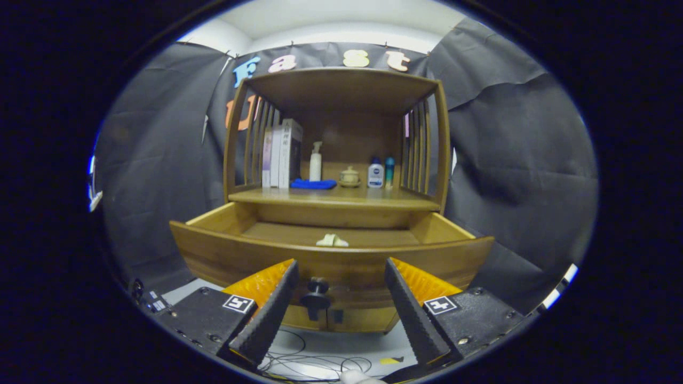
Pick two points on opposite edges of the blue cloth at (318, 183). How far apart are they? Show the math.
Real size: about 15.1 cm
Opposite edges: (292, 183), (335, 184)
Size in pixels = sqrt((335 - 292)^2 + (184 - 183)^2) = 43 px
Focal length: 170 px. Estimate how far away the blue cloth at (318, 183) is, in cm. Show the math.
Depth = focal length * real size / size in pixels = 170 * 15.1 / 43 = 59.7 cm
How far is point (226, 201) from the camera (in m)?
0.361
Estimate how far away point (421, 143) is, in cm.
47.6
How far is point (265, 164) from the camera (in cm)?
54.1
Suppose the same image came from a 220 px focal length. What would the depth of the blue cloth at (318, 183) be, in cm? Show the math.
Depth = focal length * real size / size in pixels = 220 * 15.1 / 43 = 77.3 cm
